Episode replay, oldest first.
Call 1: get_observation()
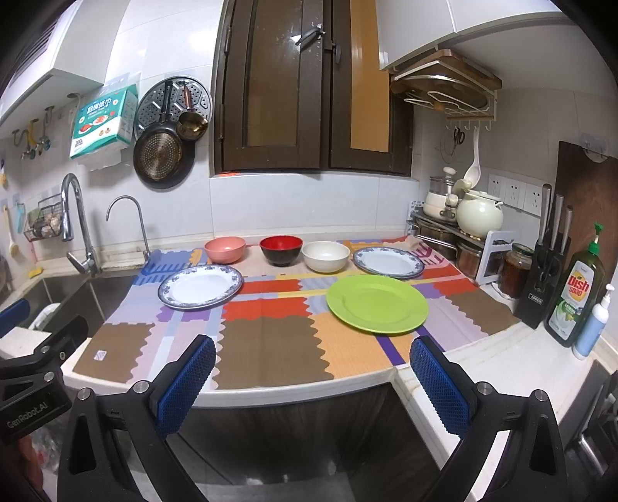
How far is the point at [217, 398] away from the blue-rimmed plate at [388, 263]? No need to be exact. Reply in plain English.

distance from the point at [217, 398] to the blue-rimmed plate at [388, 263] is roughly 0.57m

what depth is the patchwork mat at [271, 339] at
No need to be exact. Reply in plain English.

Looking through the camera, the patchwork mat at [271, 339] is about 0.38m away.

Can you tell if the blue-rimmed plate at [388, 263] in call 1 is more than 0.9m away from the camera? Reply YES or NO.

NO

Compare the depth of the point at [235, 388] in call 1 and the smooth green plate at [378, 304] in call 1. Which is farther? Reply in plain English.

Between the smooth green plate at [378, 304] in call 1 and the point at [235, 388] in call 1, the one that lies farther from the camera is the smooth green plate at [378, 304] in call 1.

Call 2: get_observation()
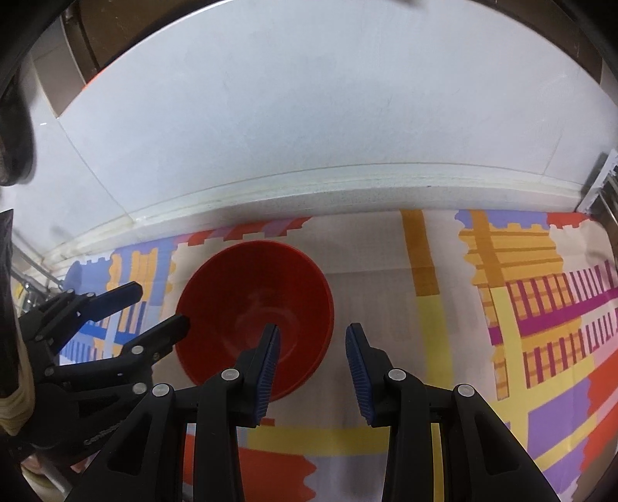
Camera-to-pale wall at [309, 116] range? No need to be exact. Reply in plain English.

Relative to the camera, the pale wall at [309, 116] sits at a depth of 0.17m.

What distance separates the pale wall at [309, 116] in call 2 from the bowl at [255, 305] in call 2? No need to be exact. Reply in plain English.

The distance from the pale wall at [309, 116] in call 2 to the bowl at [255, 305] in call 2 is 0.17m.

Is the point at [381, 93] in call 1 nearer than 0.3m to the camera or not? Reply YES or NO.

NO

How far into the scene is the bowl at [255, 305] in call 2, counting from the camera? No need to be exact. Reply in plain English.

The distance between the camera and the bowl at [255, 305] in call 2 comes out to 0.20m.

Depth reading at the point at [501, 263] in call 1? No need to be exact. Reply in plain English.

The distance from the camera to the point at [501, 263] in call 1 is 0.54m.

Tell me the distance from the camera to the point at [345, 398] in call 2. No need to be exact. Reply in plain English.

The distance from the camera to the point at [345, 398] in call 2 is 0.17m.

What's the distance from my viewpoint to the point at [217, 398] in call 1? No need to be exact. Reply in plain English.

The range from the camera to the point at [217, 398] in call 1 is 0.28m.

